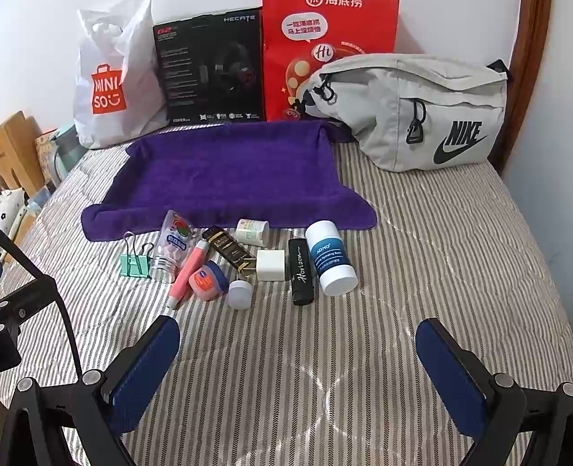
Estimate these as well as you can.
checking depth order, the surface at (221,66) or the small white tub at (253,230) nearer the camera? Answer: The small white tub at (253,230).
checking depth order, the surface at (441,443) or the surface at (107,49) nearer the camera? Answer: The surface at (441,443).
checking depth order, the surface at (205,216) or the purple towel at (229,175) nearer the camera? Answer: The surface at (205,216).
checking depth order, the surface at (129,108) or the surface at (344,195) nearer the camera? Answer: The surface at (344,195).
